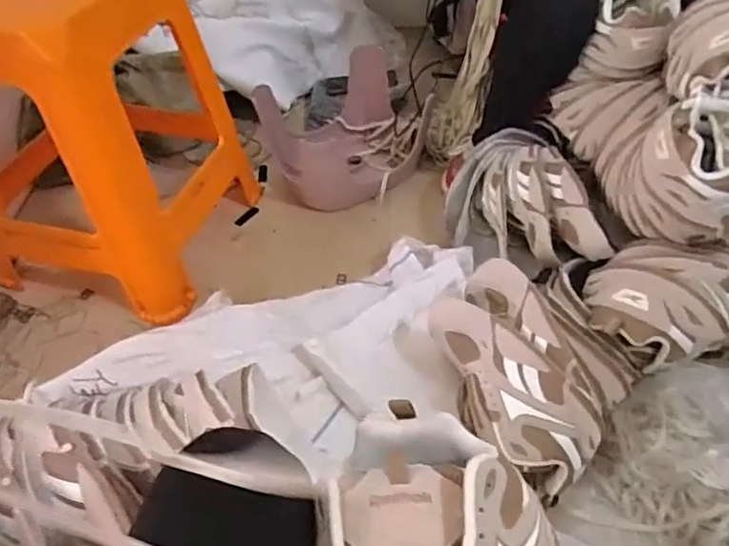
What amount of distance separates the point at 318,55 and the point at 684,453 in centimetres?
109.9

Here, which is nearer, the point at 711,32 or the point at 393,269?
the point at 711,32

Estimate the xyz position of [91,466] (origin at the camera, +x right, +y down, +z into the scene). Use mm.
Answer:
(-255, 181, 554)

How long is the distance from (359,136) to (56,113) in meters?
0.614

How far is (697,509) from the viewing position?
69.7cm

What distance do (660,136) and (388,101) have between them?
0.673 m

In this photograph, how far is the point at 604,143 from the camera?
2.856ft

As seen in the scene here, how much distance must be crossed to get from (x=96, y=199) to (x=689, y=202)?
763mm

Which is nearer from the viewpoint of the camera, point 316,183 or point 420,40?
point 316,183

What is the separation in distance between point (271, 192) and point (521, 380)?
2.351 ft

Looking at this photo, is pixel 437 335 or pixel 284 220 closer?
pixel 437 335

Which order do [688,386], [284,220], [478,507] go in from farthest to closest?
[284,220], [688,386], [478,507]

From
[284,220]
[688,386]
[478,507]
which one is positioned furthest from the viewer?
[284,220]

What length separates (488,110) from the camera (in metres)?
1.087

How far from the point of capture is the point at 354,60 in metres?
1.191

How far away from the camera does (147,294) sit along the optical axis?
0.945 meters

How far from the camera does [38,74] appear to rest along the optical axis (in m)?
0.713

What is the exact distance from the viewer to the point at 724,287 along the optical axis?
2.375 ft

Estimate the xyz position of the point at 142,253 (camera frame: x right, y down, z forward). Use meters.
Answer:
(-0.343, -0.030, 0.919)

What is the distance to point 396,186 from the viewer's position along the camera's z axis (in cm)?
114.4

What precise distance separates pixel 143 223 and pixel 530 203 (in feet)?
1.923

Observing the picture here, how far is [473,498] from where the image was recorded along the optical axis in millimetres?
338

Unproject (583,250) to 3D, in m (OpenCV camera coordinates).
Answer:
(0.308, -0.032, 0.838)
